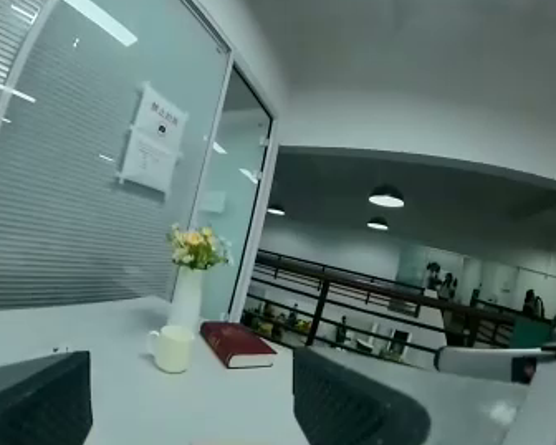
Query: Between the spot at (166, 70) and the spot at (262, 32), which is at greater depth?
Result: The spot at (262, 32)
Query: Between the spot at (326, 42) and the spot at (98, 434), which is at greater depth?
Result: The spot at (326, 42)
Query: Between the spot at (330, 230) and the spot at (325, 55), which is at greater depth?
Result: The spot at (330, 230)
